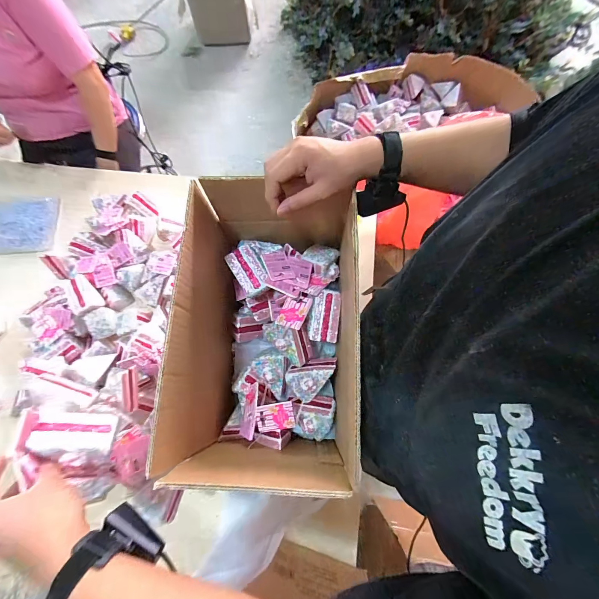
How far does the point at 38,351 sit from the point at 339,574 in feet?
2.64

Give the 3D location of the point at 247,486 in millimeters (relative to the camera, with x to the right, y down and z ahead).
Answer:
(-56, 200, 338)

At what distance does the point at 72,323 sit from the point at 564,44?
2500 millimetres

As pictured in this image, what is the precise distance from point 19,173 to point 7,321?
437 mm

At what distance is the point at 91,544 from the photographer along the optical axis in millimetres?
294

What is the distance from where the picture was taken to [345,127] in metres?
1.13

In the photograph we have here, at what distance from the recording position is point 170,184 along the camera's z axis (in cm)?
100.9

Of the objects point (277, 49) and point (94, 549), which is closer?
point (94, 549)

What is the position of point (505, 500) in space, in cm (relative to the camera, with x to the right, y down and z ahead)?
(11.2, 10.9, 17.1)

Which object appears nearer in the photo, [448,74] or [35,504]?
[35,504]

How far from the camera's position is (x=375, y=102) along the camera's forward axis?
1.23 meters

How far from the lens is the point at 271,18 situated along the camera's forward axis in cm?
200.4

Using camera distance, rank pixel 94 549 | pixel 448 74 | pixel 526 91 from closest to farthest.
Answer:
1. pixel 94 549
2. pixel 448 74
3. pixel 526 91

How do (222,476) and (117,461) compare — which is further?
(117,461)

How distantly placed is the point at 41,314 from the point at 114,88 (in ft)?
2.79

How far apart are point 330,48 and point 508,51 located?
940mm

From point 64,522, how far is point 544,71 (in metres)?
2.37

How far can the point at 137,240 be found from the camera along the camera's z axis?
32.44 inches

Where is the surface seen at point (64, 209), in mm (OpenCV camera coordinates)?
(-667, -255, 898)

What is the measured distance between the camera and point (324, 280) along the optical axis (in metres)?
0.58

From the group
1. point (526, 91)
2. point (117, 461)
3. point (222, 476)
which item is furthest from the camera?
point (526, 91)

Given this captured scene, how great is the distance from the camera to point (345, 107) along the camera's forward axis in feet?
3.84

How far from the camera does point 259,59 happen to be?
199.9 centimetres
